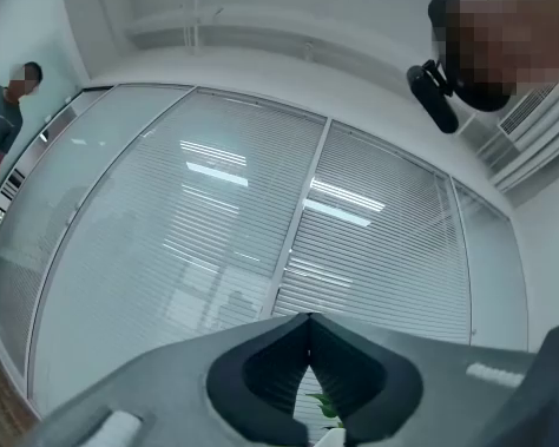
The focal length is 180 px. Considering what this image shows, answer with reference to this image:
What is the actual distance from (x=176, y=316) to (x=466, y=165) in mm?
2536

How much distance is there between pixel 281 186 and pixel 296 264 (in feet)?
1.242

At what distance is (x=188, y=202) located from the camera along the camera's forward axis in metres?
0.781

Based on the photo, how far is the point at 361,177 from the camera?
0.932 metres

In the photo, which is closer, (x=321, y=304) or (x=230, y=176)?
(x=321, y=304)

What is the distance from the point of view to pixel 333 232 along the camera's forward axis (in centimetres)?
76.2

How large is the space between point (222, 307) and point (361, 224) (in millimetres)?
696

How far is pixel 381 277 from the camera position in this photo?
0.679m

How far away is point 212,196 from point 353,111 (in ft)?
4.177

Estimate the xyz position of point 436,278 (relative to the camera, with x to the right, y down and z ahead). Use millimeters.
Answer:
(806, 292, 678)

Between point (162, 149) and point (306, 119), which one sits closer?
point (162, 149)

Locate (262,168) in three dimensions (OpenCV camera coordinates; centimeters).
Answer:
(-9.1, -28.0, 89.5)

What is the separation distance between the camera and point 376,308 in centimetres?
61.9

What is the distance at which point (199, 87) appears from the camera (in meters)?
1.228

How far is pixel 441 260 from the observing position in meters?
0.728

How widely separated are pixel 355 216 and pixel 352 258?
222 mm

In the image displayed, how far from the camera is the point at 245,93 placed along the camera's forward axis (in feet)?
3.923

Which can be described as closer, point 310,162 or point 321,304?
point 321,304

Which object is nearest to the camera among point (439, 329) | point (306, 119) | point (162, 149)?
point (439, 329)

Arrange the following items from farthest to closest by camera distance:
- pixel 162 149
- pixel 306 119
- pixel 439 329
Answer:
pixel 306 119, pixel 162 149, pixel 439 329

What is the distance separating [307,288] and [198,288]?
1.332 feet

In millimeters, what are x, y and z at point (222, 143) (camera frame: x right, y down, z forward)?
(-329, -446, 959)

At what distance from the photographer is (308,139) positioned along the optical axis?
1.029m
